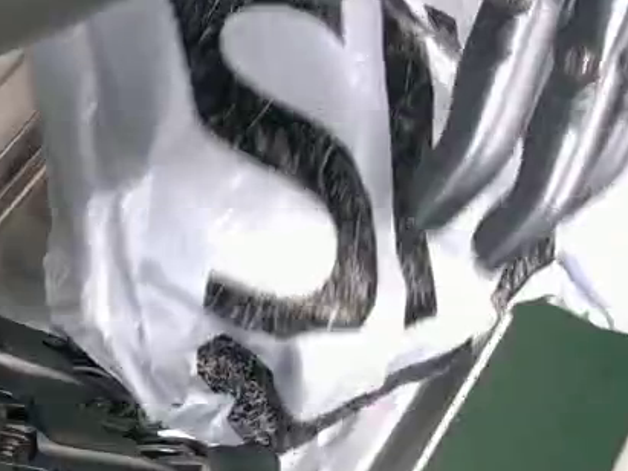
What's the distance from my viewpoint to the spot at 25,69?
Roughly 184 mm

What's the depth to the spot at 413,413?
Roughly 301 mm

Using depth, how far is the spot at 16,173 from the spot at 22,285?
Roughly 31 mm

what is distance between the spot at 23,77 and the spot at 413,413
Roughly 214 mm

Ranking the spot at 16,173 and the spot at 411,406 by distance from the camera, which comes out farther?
The spot at 411,406

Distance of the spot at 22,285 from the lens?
Roughly 178 mm

